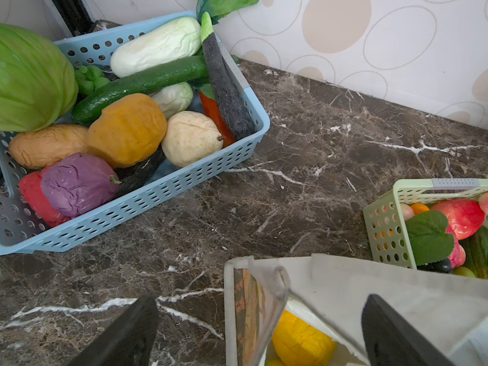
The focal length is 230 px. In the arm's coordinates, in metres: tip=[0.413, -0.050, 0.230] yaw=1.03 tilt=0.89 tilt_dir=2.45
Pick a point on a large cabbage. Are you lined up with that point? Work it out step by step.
Large cabbage: pixel (11, 72)
Going straight down, the gripper lands at: (224, 296)
Offset right in the image ≈ -0.207 m
Offset up in the image ≈ 0.176 m
Image right, in the arm's axes = (cos(yaw), sin(yaw)) = (cos(1.03), sin(1.03)) = (0.515, 0.857)
Image up, in the arm's axes = (-sin(yaw), cos(yaw)) = (-0.857, 0.515)
Move = offset right · image right + offset up · image up = -0.207 · (0.515, 0.857) + 0.176 · (-0.857, 0.515) = (-0.257, -0.087) m
Target = tip + move = (0.413, -0.050) + (-0.257, -0.087) = (0.156, -0.137) m
Length of the move = √((-0.257)² + (-0.087)²) = 0.271 m
Lined up (within 0.02 m)? 0.271 ≥ 0.02, so no
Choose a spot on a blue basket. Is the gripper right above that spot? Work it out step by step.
Blue basket: pixel (13, 231)
Going straight down, the gripper lands at: (224, 296)
Offset right in the image ≈ -0.205 m
Offset up in the image ≈ 0.056 m
Image right, in the arm's axes = (cos(yaw), sin(yaw)) = (cos(1.03), sin(1.03)) = (0.515, 0.857)
Image up, in the arm's axes = (-sin(yaw), cos(yaw)) = (-0.857, 0.515)
Move = offset right · image right + offset up · image up = -0.205 · (0.515, 0.857) + 0.056 · (-0.857, 0.515) = (-0.154, -0.147) m
Target = tip + move = (0.413, -0.050) + (-0.154, -0.147) = (0.259, -0.197) m
Length of the move = √((-0.154)² + (-0.147)²) = 0.213 m
Lined up (within 0.02 m)? 0.213 ≥ 0.02, so no
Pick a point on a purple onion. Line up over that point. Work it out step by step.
Purple onion: pixel (79, 185)
Going straight down, the gripper lands at: (224, 296)
Offset right in the image ≈ -0.138 m
Offset up in the image ≈ 0.088 m
Image right, in the arm's axes = (cos(yaw), sin(yaw)) = (cos(1.03), sin(1.03)) = (0.515, 0.857)
Image up, in the arm's axes = (-sin(yaw), cos(yaw)) = (-0.857, 0.515)
Move = offset right · image right + offset up · image up = -0.138 · (0.515, 0.857) + 0.088 · (-0.857, 0.515) = (-0.146, -0.073) m
Target = tip + move = (0.413, -0.050) + (-0.146, -0.073) = (0.267, -0.123) m
Length of the move = √((-0.146)² + (-0.073)²) = 0.163 m
Already lined up (within 0.02 m)? 0.163 ≥ 0.02, so no
